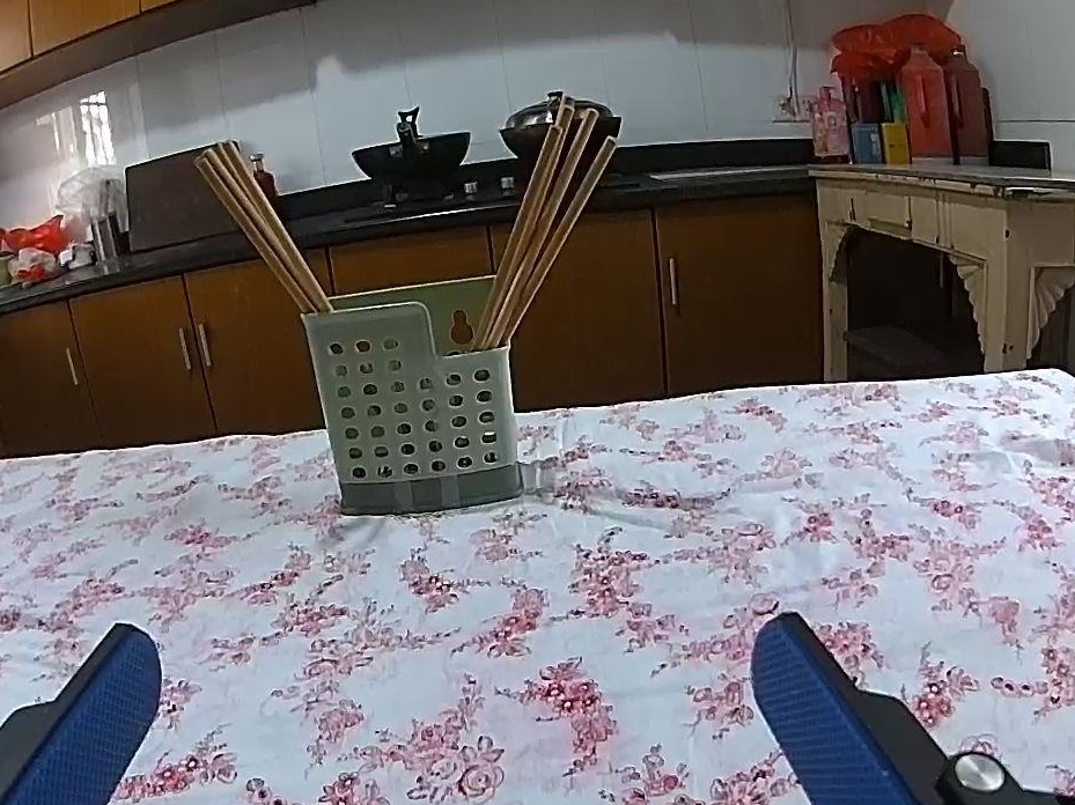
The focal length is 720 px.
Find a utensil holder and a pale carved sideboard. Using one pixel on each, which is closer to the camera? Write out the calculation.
Utensil holder: pixel (417, 413), depth ~ 46.3 cm
Pale carved sideboard: pixel (1022, 241), depth ~ 72.1 cm
Comparison: 46.3 < 72.1
Closer to the camera: utensil holder
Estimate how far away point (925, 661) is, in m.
0.262
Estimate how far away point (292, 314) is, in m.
1.679
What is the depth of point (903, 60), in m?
1.557
